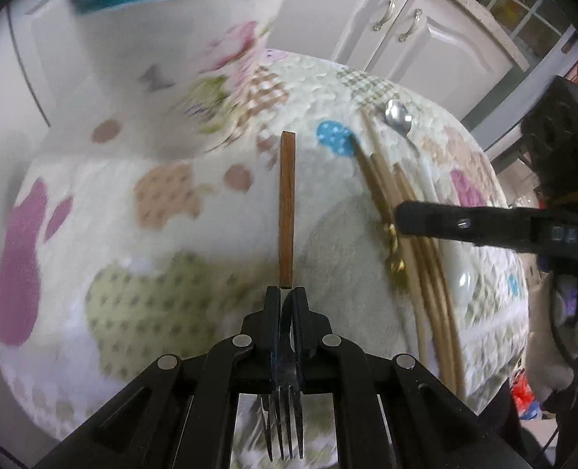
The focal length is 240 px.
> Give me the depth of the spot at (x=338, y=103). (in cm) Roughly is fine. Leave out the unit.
21
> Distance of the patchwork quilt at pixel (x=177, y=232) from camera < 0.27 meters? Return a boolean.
True
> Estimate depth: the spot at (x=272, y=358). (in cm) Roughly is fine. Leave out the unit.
7
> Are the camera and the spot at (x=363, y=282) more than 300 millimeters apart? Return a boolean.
False
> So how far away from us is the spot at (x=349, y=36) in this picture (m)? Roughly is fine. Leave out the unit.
0.38
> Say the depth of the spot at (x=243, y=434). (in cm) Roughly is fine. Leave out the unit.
9
